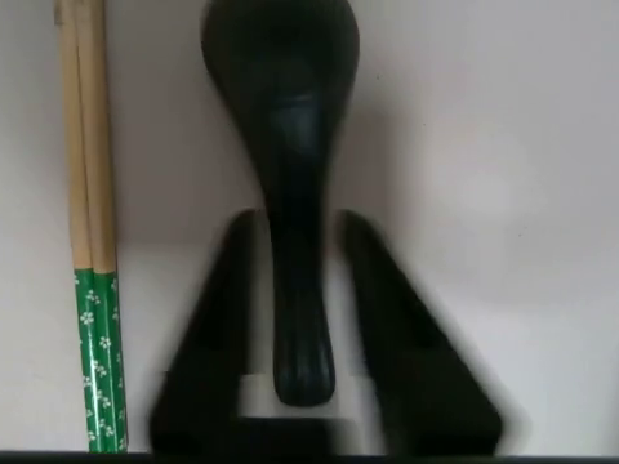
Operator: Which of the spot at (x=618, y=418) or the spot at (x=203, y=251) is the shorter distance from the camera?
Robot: spot at (x=203, y=251)
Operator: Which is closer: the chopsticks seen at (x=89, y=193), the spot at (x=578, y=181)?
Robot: chopsticks seen at (x=89, y=193)
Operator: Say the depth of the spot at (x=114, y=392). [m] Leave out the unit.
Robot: 0.14
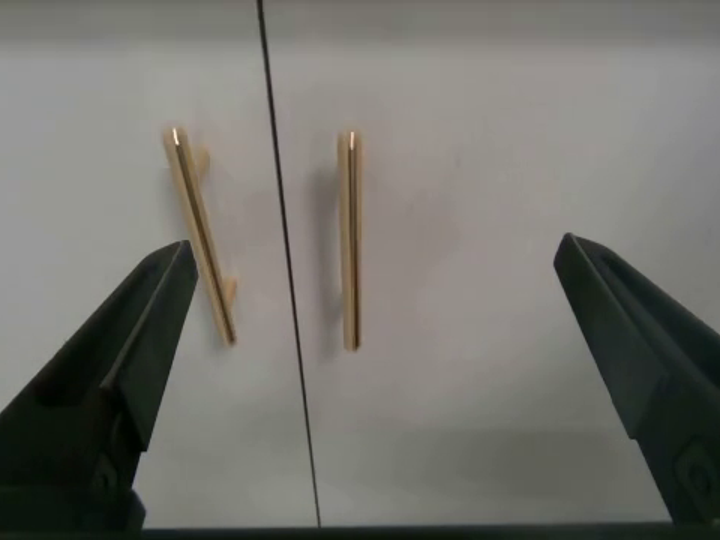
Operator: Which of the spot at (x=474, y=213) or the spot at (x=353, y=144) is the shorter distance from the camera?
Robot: spot at (x=353, y=144)
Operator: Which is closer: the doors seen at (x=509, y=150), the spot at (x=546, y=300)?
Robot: doors seen at (x=509, y=150)
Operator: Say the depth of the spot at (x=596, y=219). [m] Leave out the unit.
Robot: 0.26
